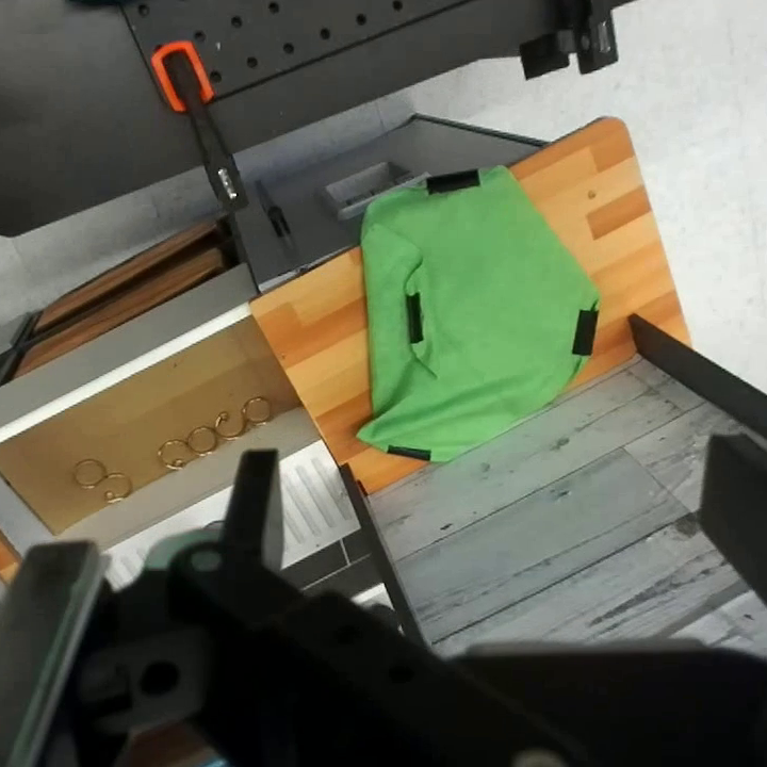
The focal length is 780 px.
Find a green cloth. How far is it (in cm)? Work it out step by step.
Pixel: (463, 248)
Endpoints: (477, 444), (481, 171)
Apparent size = sqrt((481 - 477)^2 + (444 - 171)^2) = 273 px
True size: about 27.1 cm
Distance from the camera = focal length * true size / apparent size = 780 * 27.1 / 273 = 77.4 cm
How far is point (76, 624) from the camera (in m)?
0.098
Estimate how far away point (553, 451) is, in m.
0.756
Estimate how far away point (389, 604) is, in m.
0.722
